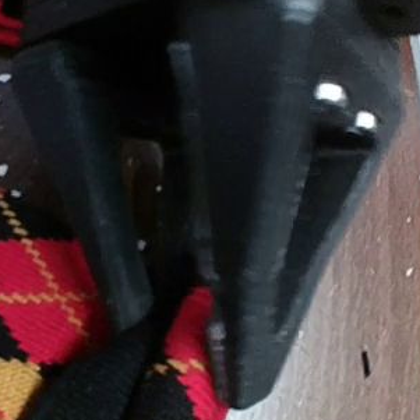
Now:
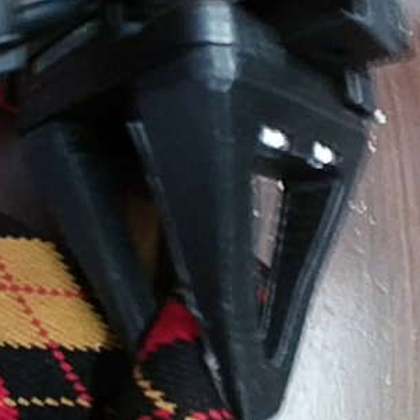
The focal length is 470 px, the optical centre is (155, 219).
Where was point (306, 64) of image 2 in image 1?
moved
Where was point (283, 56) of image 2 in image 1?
moved
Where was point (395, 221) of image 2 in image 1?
hidden
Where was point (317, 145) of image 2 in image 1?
moved
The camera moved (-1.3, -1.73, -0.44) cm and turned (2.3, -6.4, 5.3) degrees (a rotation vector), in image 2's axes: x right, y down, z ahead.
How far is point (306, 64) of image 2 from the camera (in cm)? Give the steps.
In image 1: it moved, so can't triangulate
Depth ≈ 8.9 cm
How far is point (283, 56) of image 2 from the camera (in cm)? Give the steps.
In image 1: it moved, so can't triangulate
Depth ≈ 8.3 cm
